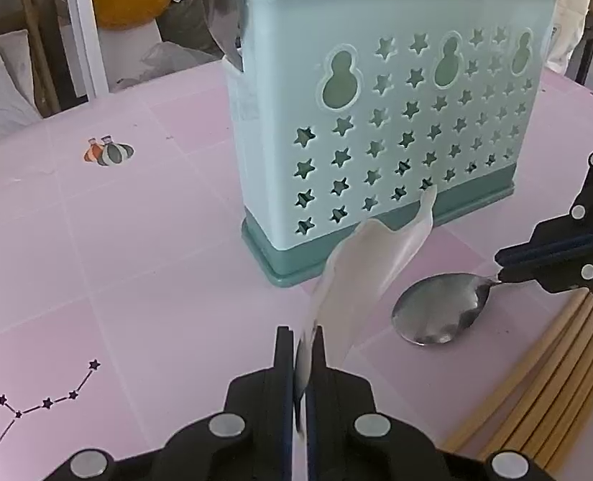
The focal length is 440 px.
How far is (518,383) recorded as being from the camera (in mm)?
173

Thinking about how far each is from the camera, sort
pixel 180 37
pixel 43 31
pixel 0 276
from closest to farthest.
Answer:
pixel 0 276, pixel 43 31, pixel 180 37

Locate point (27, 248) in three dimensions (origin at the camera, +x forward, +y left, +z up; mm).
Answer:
(243, 170, -5)

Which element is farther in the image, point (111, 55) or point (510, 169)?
point (111, 55)

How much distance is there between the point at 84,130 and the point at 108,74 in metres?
1.319

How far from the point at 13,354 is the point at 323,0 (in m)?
0.212

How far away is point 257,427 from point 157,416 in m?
0.104

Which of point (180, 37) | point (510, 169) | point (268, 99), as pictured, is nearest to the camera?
point (268, 99)

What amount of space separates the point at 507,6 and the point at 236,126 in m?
0.142

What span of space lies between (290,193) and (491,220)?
143 mm

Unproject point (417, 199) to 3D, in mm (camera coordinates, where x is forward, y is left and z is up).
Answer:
(228, -64, 22)

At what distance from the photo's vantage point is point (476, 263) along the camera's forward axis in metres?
0.230

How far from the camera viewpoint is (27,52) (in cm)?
109.6

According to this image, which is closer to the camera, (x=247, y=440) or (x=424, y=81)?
(x=247, y=440)

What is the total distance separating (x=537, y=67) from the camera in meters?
0.211

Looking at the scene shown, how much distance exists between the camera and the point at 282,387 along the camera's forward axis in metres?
0.095

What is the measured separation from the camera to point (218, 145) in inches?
12.66

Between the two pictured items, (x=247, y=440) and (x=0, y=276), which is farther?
(x=0, y=276)

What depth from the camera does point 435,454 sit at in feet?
0.230

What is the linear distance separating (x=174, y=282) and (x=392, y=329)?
112 mm

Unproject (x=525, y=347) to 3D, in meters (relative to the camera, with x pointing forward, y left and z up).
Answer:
(0.188, -0.110, -0.052)

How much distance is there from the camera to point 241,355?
19.1 cm

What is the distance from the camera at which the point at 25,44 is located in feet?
3.538
